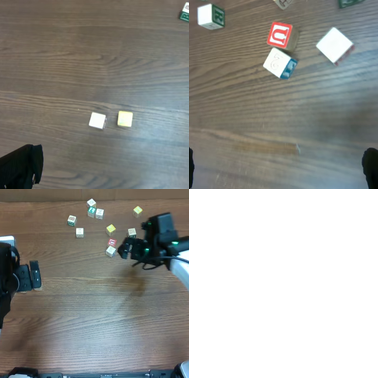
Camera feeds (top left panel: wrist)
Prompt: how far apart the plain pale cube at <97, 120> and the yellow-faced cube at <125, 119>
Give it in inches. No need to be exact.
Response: 2

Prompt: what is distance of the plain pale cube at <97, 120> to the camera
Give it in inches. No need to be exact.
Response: 14

